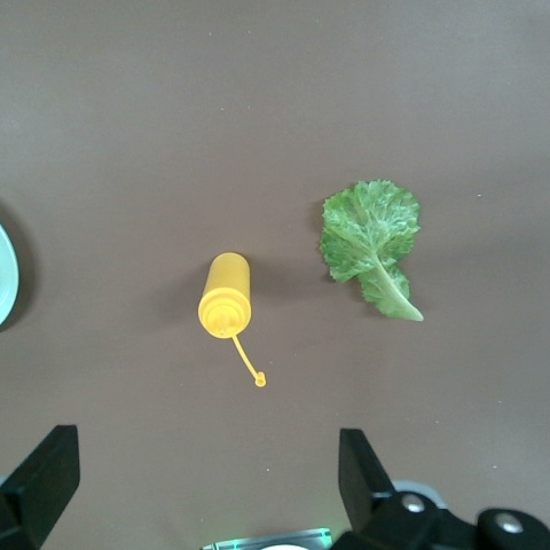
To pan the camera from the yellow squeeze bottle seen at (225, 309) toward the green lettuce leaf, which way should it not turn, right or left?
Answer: left
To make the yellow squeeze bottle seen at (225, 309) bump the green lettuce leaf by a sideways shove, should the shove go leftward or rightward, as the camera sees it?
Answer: rightward
